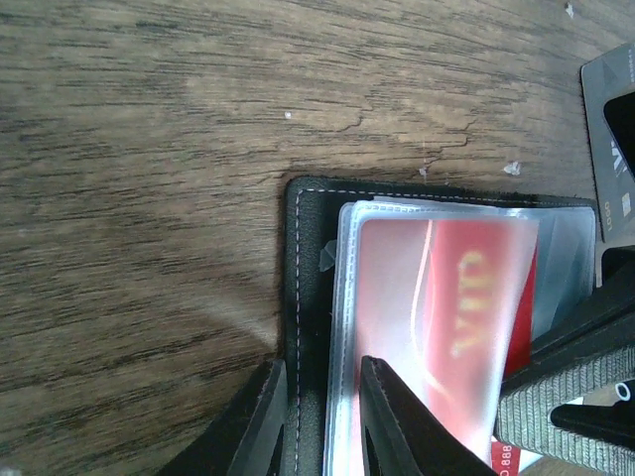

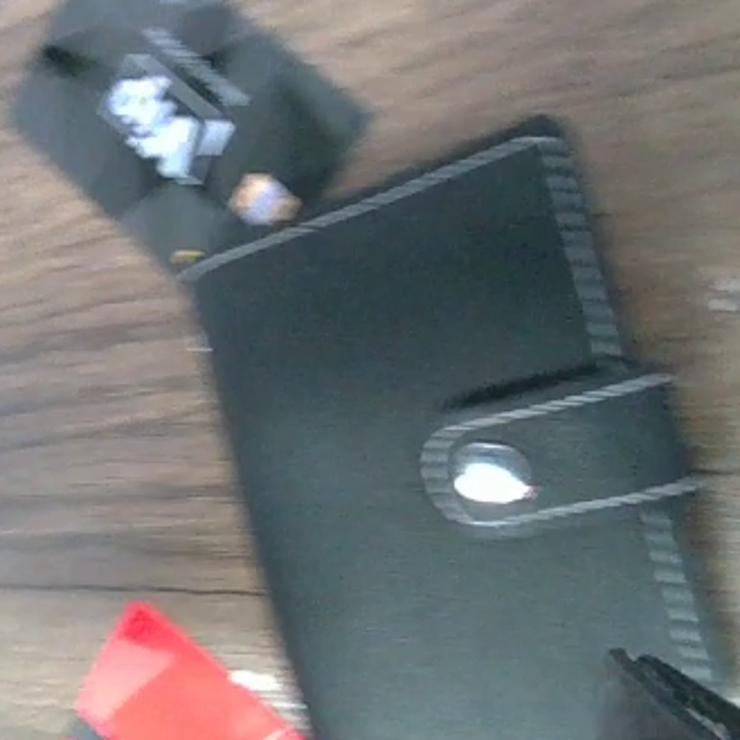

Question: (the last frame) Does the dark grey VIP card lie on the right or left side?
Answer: left

